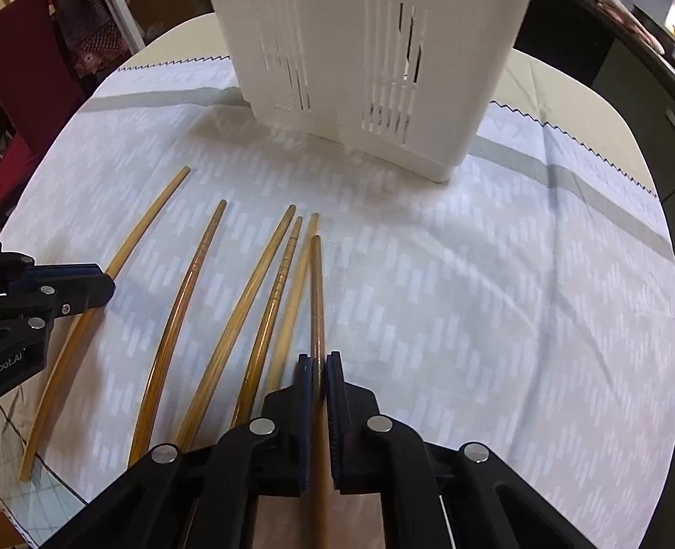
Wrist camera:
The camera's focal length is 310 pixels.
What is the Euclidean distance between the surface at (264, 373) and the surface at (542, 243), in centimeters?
16.1 cm
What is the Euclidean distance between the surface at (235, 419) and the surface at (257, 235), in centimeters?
8.7 cm
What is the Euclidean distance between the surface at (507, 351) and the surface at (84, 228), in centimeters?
25.8 cm
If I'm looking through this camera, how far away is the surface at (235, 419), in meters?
0.117 m
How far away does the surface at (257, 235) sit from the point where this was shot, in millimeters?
150 mm
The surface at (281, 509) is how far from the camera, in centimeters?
10.3 cm
